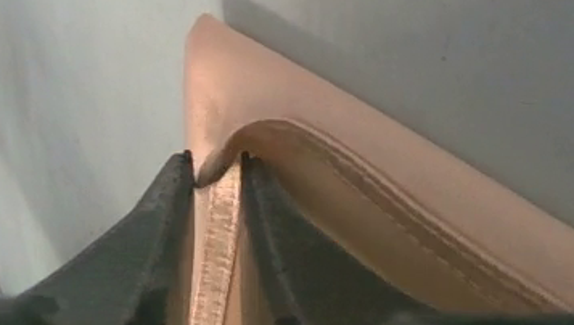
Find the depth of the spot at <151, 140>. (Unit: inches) That's 8.2 inches.
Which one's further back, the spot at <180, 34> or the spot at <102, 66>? I'd go with the spot at <102, 66>.
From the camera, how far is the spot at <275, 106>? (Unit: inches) It's 5.3 inches away.
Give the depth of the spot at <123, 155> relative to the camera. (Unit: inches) Close to 9.2 inches.
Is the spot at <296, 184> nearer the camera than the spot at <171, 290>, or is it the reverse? The spot at <171, 290> is closest.
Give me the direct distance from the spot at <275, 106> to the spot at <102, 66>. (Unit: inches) 4.2 inches
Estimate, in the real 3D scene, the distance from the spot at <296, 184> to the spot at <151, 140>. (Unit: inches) approx 3.4 inches
